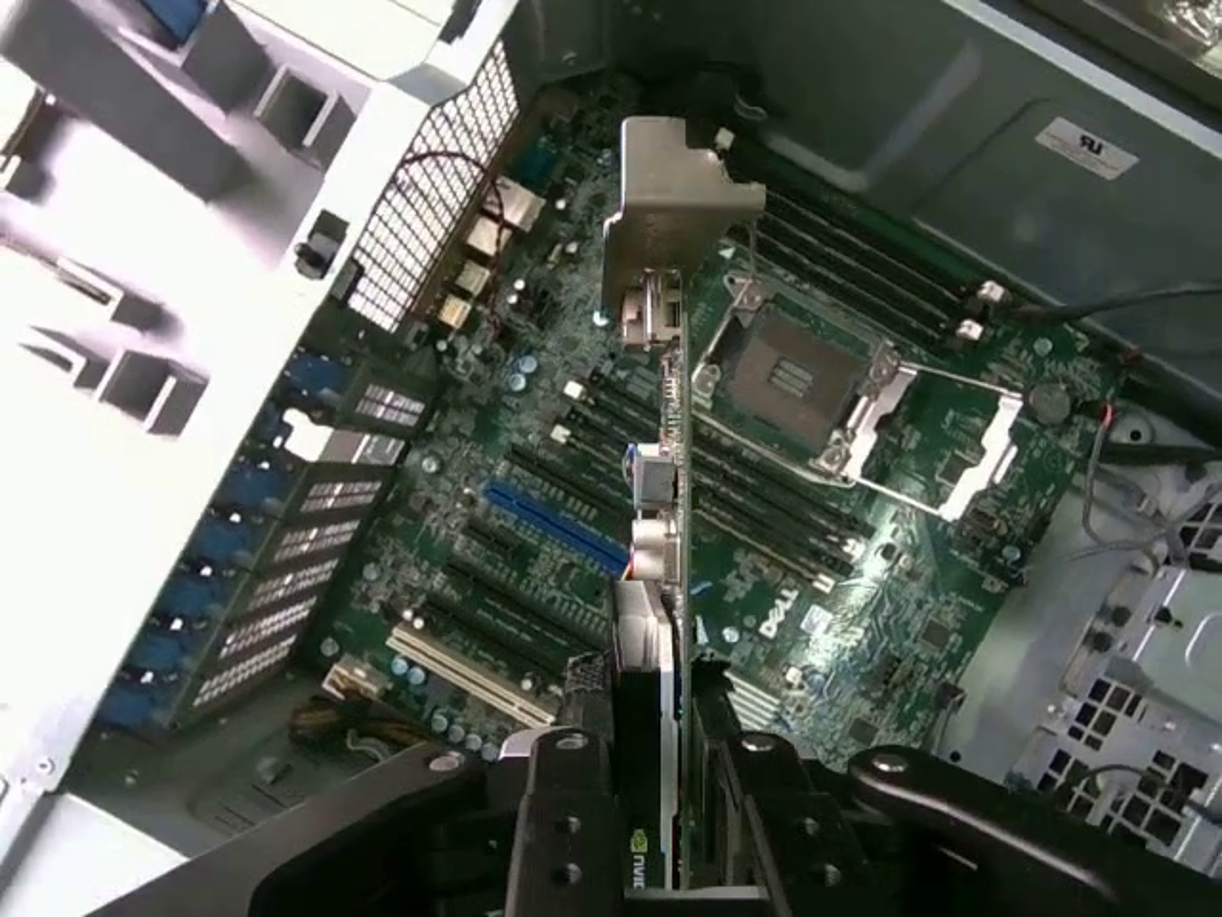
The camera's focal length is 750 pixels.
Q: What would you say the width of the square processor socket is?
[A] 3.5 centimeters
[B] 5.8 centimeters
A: B
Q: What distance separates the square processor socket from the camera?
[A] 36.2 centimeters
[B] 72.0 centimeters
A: A
